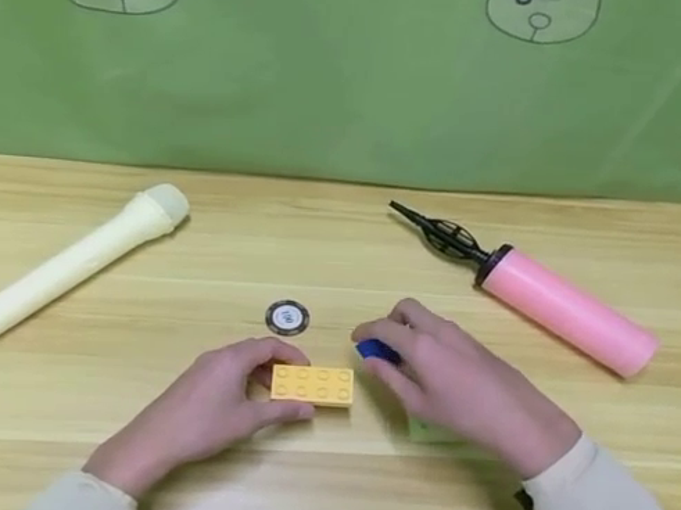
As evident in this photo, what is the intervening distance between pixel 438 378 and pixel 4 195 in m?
0.468

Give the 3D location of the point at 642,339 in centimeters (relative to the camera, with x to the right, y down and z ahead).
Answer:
(26.0, 8.1, 58.1)

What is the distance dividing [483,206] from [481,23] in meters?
0.227

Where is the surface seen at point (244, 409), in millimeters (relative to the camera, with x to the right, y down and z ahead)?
(-67, 121, 467)

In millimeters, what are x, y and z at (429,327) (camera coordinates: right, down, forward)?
(62, 57, 470)

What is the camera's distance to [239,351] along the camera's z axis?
0.484 m

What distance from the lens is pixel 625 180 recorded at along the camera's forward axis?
713mm

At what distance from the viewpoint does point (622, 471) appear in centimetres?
41.4

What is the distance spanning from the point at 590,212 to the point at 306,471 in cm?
42.4

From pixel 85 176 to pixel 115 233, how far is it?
4.35 inches

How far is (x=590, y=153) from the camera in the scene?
2.202 feet

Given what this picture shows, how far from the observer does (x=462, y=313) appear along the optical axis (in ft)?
2.063

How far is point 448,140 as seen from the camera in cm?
65.4

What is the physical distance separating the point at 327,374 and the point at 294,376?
27mm

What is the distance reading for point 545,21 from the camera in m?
0.527

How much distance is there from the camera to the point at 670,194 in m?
0.739

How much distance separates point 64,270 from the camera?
579 millimetres

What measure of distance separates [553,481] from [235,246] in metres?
0.369
